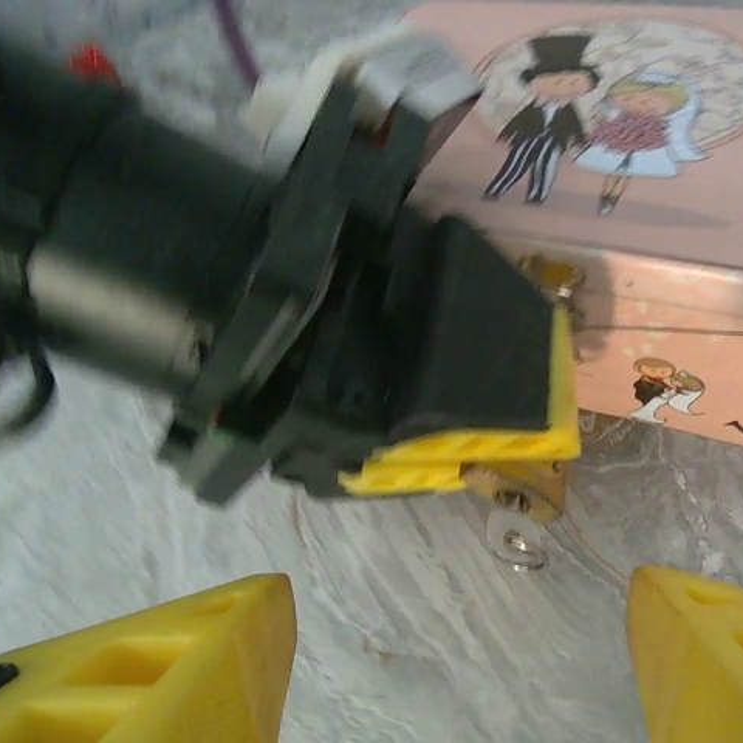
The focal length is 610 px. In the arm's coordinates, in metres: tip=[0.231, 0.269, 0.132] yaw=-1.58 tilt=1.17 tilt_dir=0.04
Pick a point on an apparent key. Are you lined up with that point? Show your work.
Apparent key: at (516, 544)
Going straight down, the gripper lands at: (512, 741)
Offset right in the image ≈ 0.006 m
Offset up in the image ≈ 0.061 m
Image right, in the arm's axes = (cos(yaw), sin(yaw)) = (cos(-1.58), sin(-1.58)) = (-0.009, -1.000)
Image up, in the arm's axes = (-sin(yaw), cos(yaw)) = (1.000, -0.009)
Move = offset right × image right + offset up × image up = 0.006 × (-0.009, -1.000) + 0.061 × (1.000, -0.009) = (0.061, -0.007) m
New position = tip + move = (0.231, 0.269) + (0.061, -0.007) = (0.292, 0.262) m
Distance to move = √(0.061² + (-0.007)²) = 0.061 m
Lined up (within 0.02 m)? 0.061 ≥ 0.02, so no
